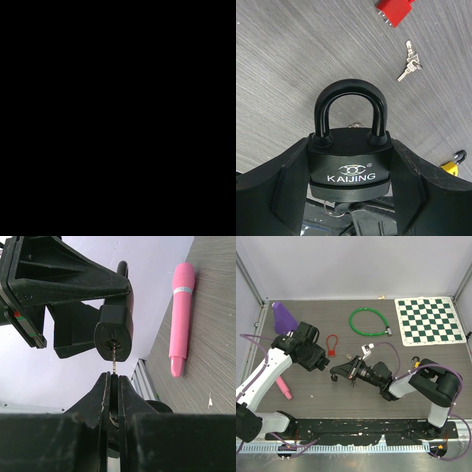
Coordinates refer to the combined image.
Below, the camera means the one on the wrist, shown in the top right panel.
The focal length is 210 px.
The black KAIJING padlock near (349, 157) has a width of 5.2 cm.
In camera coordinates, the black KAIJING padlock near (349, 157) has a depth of 12.1 cm.
